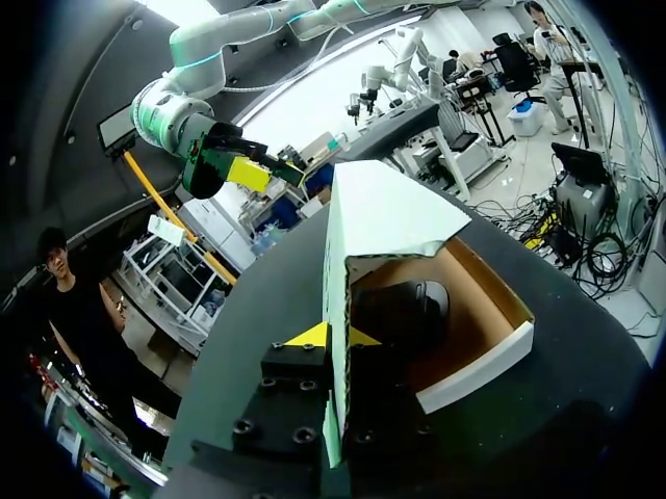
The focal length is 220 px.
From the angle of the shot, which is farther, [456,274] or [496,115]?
[496,115]

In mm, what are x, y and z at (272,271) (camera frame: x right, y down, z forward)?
(-165, 73, 562)

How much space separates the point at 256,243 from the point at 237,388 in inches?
148.67

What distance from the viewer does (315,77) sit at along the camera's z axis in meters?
3.730

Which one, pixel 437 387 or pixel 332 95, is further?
pixel 332 95

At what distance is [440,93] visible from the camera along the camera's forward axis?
1.345 metres

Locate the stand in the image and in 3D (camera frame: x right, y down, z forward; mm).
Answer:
(401, 310), at (62, 62, 192)

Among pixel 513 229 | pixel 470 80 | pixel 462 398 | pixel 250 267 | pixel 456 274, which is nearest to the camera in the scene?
pixel 462 398

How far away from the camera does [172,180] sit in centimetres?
384.4

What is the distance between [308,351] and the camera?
79 millimetres

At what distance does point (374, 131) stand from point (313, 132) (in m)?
3.058

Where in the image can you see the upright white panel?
[335,313]

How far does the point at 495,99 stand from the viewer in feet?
8.920

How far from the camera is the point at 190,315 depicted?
2.412 metres

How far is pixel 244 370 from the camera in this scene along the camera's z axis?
0.933ft

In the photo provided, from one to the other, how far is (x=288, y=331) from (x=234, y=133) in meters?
0.285

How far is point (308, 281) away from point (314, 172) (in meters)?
4.281

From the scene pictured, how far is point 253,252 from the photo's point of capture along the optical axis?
3.950 metres

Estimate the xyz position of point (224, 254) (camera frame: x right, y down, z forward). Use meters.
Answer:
(-2.056, 0.186, 3.731)
